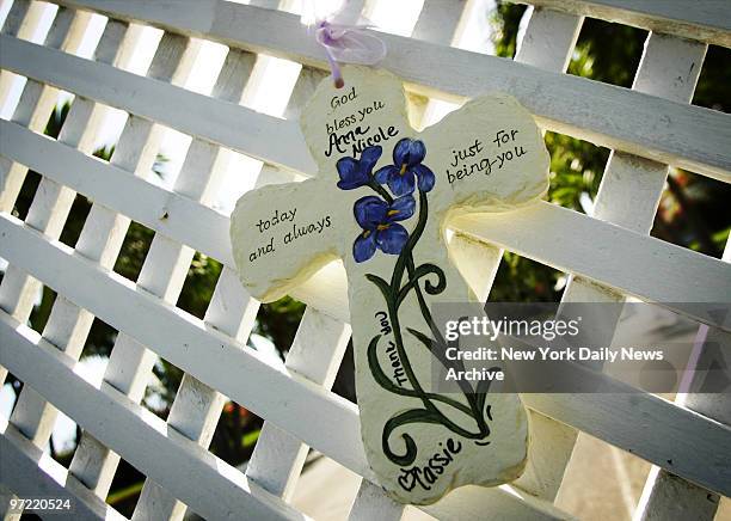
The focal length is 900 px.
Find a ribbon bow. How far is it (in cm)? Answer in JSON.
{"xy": [348, 46], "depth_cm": 51.0}
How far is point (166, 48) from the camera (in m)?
0.626
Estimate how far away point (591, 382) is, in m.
0.468
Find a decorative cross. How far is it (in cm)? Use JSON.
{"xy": [399, 264], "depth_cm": 47.7}
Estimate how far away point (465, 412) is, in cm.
45.8
